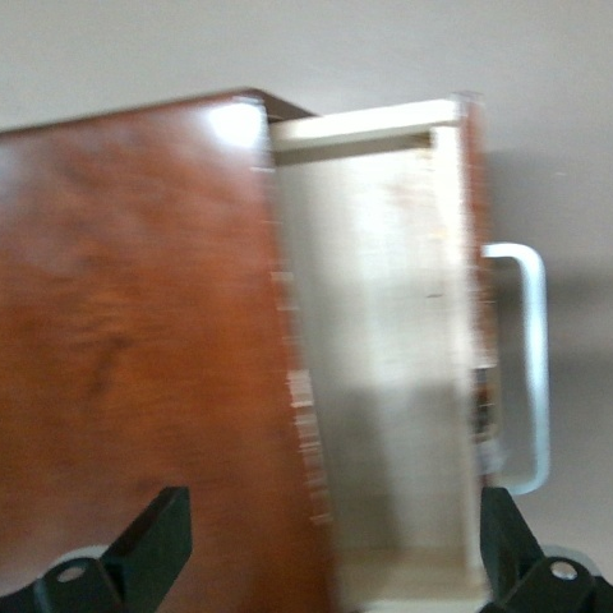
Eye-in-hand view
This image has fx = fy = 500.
**Teleop check — nudging the hand 60 cm forward, would it still be short of the handle at pixel 530,370?**
no

**Give the horizontal offset in the image from the fingertips to the handle at pixel 530,370. Use cm. Positive means right.**
+15.9

**What planar nudge makes the fingers point straight at the tray at pixel 383,345 in cm? Use signs: + is right and up.**
+2.1, +2.4

**gripper pushed 12 cm where it points... still short of the tray at pixel 383,345?**
yes

